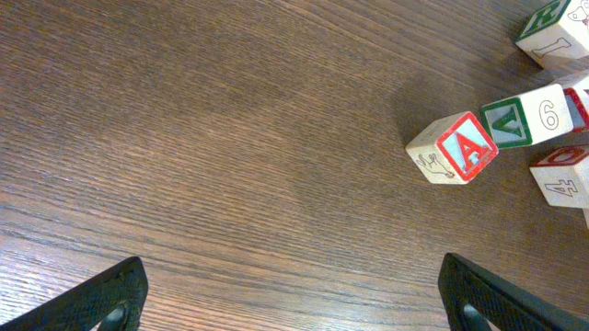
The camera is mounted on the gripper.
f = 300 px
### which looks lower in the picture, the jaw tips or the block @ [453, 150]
The jaw tips

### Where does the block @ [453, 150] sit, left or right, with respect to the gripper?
Right

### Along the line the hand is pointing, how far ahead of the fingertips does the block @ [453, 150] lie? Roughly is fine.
3 inches

